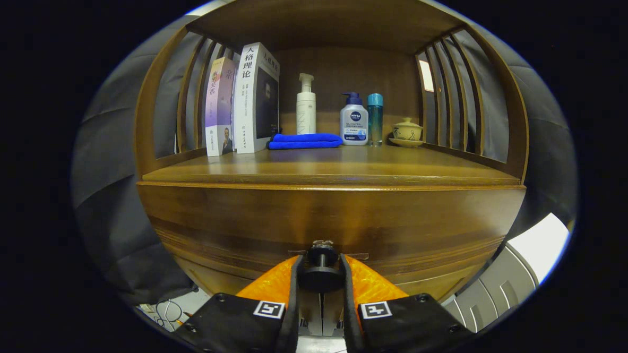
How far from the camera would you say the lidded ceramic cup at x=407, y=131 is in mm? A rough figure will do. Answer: 349
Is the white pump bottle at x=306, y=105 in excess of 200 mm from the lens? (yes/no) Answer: Yes.
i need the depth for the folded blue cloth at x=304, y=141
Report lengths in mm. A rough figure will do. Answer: 313
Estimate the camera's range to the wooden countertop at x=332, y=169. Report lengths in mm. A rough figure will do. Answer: 148
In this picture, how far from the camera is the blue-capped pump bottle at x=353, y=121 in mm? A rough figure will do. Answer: 343
